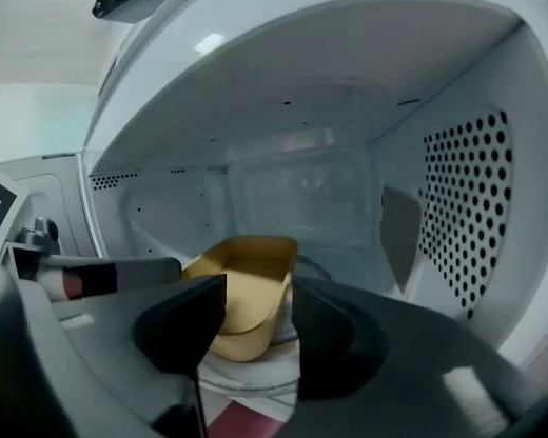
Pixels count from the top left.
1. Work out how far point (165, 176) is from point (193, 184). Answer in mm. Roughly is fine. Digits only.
59
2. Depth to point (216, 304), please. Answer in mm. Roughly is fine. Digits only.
85
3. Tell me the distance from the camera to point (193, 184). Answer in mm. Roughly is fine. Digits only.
262
